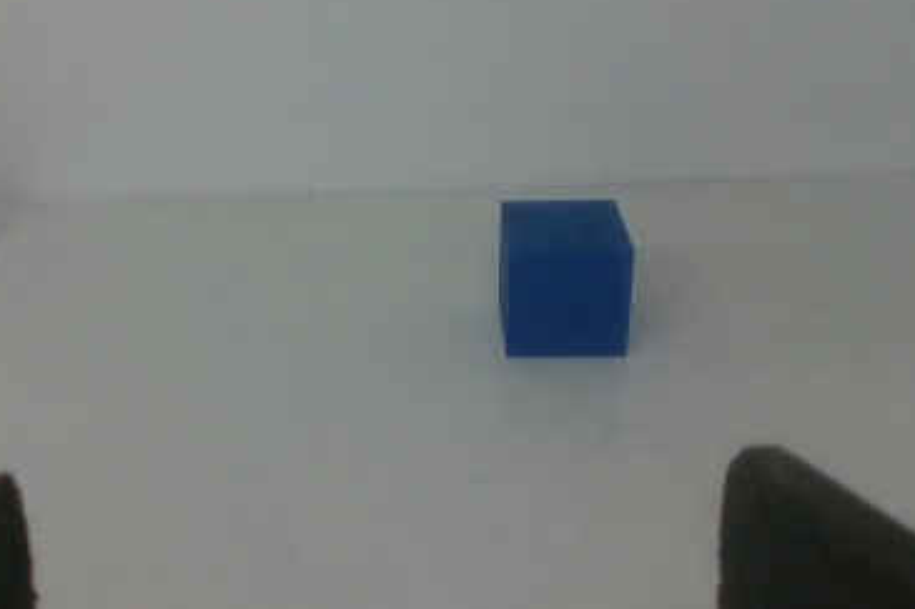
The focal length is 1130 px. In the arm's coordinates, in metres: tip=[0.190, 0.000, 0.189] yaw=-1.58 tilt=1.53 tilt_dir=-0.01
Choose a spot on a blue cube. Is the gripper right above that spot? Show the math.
Blue cube: pixel (567, 274)
Spot straight below the gripper: below the picture
Gap right in the picture ≈ 0.081 m
Gap up in the picture ≈ 0.322 m
Picture right, in the arm's axes = (cos(yaw), sin(yaw)) = (cos(-1.58), sin(-1.58)) = (-0.009, -1.000)
Picture up, in the arm's axes = (-sin(yaw), cos(yaw)) = (1.000, -0.009)
Move = gap right × picture right + gap up × picture up = 0.081 × (-0.009, -1.000) + 0.322 × (1.000, -0.009) = (0.321, -0.084) m
Target = tip + move = (0.190, 0.000) + (0.321, -0.084) = (0.511, -0.084) m
Length of the move = √(0.321² + (-0.084)²) = 0.332 m
Lined up (within 0.02 m)? 0.332 ≥ 0.02, so no
